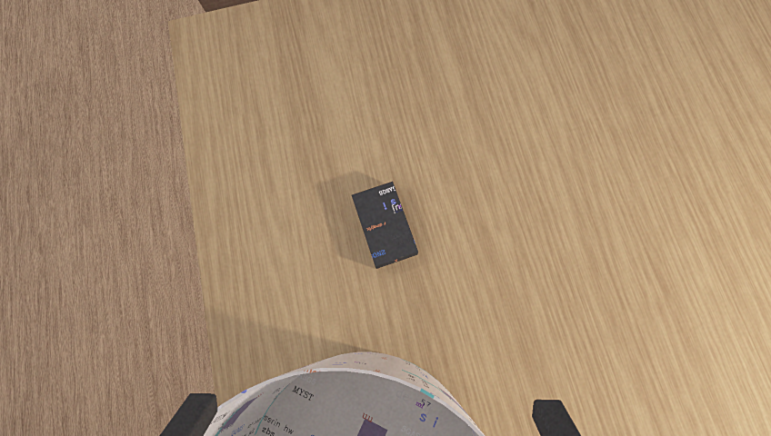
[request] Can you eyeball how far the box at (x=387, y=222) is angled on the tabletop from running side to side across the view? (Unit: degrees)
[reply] 71
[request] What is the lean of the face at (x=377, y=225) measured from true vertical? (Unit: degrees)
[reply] 90
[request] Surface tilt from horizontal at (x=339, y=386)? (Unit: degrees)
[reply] 0
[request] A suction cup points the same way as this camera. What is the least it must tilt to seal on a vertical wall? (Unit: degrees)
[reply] 76
